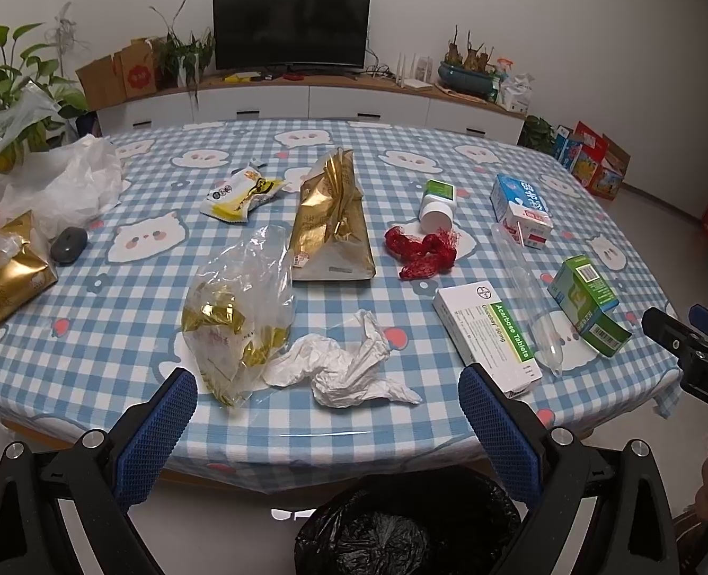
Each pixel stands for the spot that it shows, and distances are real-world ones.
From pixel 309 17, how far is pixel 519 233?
4.724 ft

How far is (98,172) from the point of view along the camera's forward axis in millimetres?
356

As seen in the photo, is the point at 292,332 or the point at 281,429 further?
the point at 292,332

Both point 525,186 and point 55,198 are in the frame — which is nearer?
point 55,198

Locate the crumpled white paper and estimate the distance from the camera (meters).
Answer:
(340, 366), 0.220 meters

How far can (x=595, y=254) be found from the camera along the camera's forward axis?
41.6 cm

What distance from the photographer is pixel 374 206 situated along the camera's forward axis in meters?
0.405

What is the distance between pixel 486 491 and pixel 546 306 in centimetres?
26.6

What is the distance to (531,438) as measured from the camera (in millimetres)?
68

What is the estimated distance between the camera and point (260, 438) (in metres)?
0.206

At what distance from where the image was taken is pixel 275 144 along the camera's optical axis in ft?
1.657

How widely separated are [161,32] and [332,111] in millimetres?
1045

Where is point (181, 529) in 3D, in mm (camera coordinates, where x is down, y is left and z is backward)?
(491, 330, -449)

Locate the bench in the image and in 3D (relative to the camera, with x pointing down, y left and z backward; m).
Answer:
(80, 337), at (0.050, 0.256, -0.225)

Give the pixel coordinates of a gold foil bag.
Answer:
(333, 221)

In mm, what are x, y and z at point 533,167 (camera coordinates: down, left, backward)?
(-258, -397, -601)

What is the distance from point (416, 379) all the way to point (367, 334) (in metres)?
0.073

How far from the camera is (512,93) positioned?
4.366 ft

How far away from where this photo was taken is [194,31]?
1118 mm

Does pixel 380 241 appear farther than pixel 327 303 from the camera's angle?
Yes
